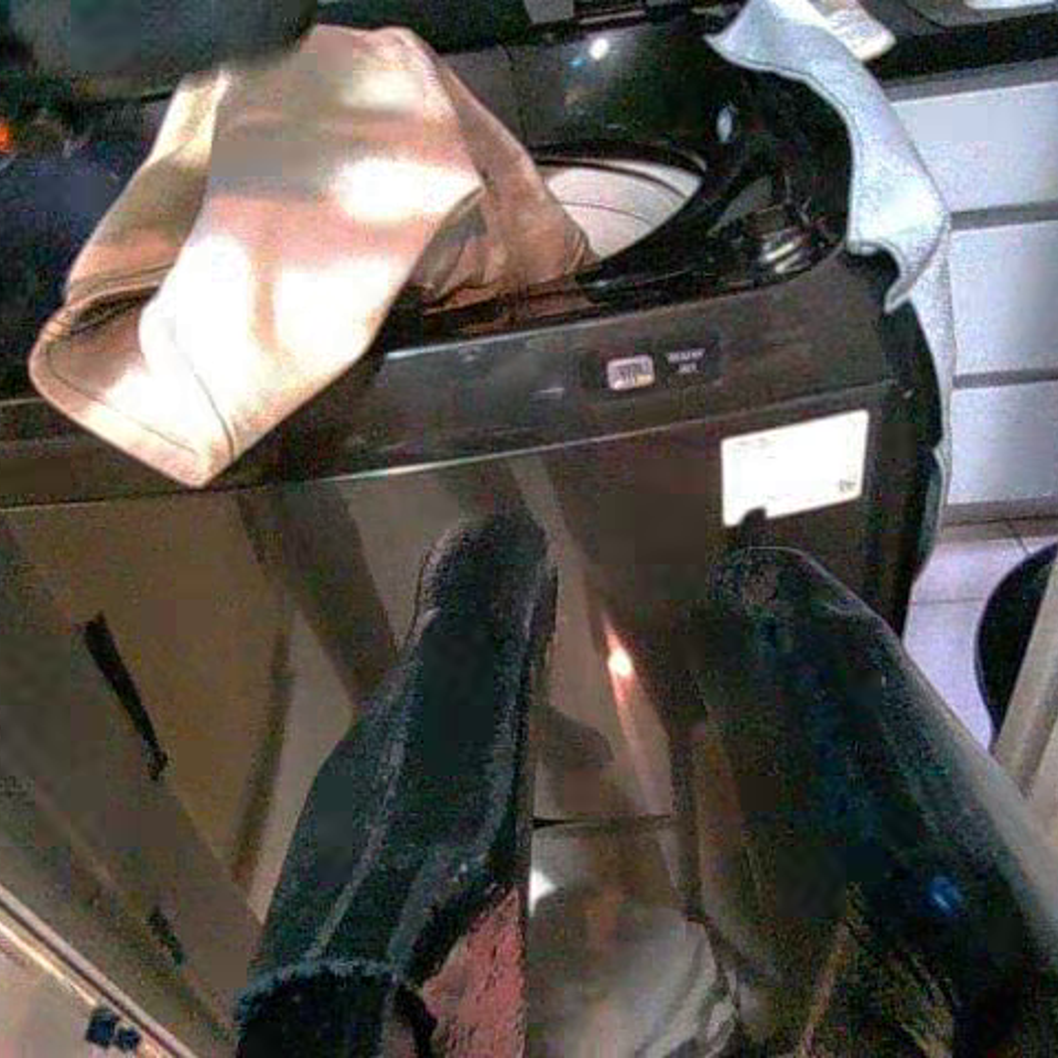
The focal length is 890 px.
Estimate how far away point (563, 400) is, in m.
0.361
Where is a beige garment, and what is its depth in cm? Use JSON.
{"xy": [276, 219], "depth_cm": 30.8}
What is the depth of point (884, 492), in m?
0.394
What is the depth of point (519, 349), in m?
0.350
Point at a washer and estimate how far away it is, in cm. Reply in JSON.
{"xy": [521, 439], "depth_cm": 37.0}
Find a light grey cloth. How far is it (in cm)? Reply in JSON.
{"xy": [865, 133], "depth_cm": 34.8}
